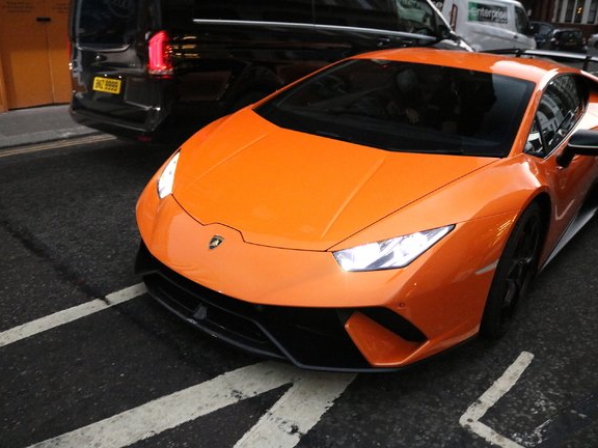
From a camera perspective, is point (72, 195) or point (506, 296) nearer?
point (506, 296)

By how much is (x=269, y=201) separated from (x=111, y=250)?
4.93ft

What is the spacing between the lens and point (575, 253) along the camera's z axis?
422cm

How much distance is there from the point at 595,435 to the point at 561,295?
1.29 metres

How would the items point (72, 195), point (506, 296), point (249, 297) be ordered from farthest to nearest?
point (72, 195) → point (506, 296) → point (249, 297)

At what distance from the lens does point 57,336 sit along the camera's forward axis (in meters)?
2.87

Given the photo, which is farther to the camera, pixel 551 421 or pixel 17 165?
pixel 17 165

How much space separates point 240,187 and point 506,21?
11.7m

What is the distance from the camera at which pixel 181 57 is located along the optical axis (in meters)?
4.83

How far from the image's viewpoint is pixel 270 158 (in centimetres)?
309

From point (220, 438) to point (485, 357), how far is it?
1.29 m

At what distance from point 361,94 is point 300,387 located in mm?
1810

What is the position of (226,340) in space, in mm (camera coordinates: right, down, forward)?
(-285, 461, 2504)

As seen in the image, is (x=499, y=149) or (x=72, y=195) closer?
(x=499, y=149)

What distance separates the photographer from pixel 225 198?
278 cm

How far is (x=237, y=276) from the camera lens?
242 cm

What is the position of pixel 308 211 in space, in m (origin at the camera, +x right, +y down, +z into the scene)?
(0.04, -0.05, 2.63)

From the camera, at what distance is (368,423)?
7.92ft

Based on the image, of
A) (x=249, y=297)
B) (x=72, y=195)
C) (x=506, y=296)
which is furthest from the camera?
(x=72, y=195)

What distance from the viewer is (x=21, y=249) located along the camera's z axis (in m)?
3.80

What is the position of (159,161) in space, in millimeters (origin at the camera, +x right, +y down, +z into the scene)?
(-1284, -578, 5846)

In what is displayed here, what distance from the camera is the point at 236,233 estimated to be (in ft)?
8.39

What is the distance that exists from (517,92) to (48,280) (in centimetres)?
270
